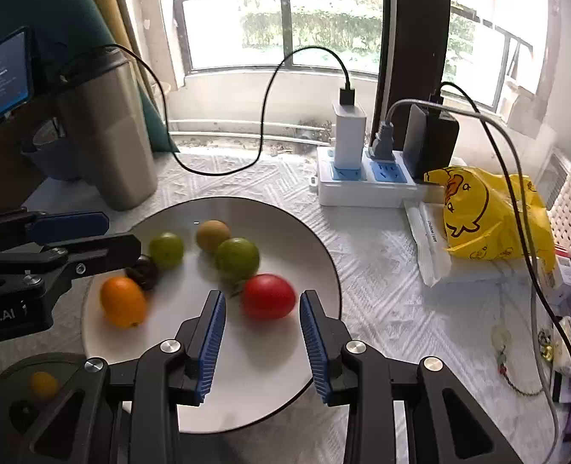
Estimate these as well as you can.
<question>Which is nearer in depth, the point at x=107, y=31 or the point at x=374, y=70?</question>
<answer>the point at x=107, y=31</answer>
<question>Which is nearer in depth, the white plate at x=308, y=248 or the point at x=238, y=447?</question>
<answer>the point at x=238, y=447</answer>
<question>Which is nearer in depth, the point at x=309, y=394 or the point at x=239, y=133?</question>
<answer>the point at x=309, y=394</answer>
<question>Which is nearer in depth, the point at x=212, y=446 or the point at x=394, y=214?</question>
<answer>the point at x=212, y=446</answer>
